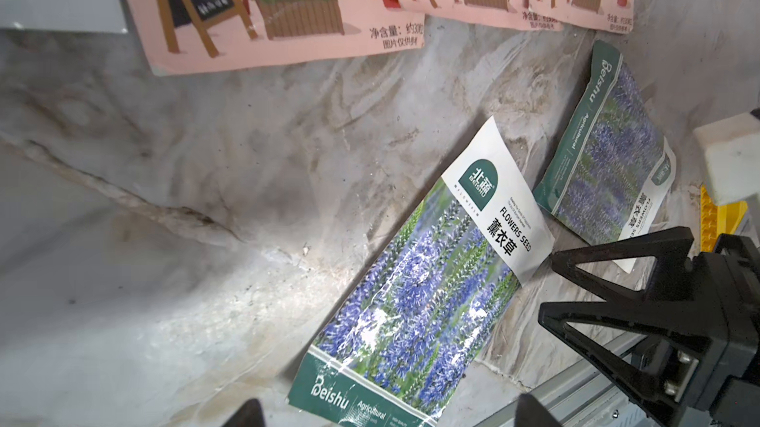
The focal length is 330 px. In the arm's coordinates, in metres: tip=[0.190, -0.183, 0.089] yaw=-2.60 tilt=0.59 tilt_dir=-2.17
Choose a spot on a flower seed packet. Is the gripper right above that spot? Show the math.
Flower seed packet: pixel (383, 366)
Where the gripper would land: (310, 305)
Offset right in the picture ≈ 0.040 m
Offset up in the picture ≈ -0.045 m
Picture right, in the arm's axes = (cos(yaw), sin(yaw)) = (cos(-2.60), sin(-2.60)) = (-0.857, -0.516)
Picture up, in the arm's axes = (-sin(yaw), cos(yaw)) = (0.516, -0.857)
Move = offset right × picture right + offset up × picture up = 0.040 × (-0.857, -0.516) + (-0.045) × (0.516, -0.857) = (-0.057, 0.018) m
Goal = tip + move = (0.190, -0.183) + (-0.057, 0.018) = (0.133, -0.165) m
Length of the move = √((-0.057)² + 0.018²) = 0.060 m
Lined up (within 0.02 m)? 0.060 ≥ 0.02, so no
